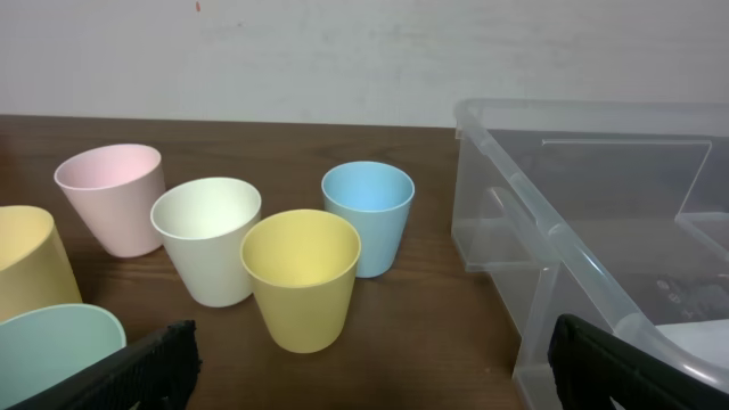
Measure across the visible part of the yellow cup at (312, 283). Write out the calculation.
Physical size ~ 10.0 cm
Edges: (287, 211), (333, 341)
Size in the image = sqrt((333 - 287)**2 + (341 - 211)**2) = 138 px
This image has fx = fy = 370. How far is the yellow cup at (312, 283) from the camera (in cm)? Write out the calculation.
Depth = focal length * physical size / size in the image = 370 * 10.0 / 138 = 26.8 cm
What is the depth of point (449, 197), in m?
0.449
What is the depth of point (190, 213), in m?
0.298
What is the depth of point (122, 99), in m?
0.568
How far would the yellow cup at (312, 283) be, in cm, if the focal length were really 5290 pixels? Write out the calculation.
Depth = focal length * physical size / size in the image = 5290 * 10.0 / 138 = 383.3 cm
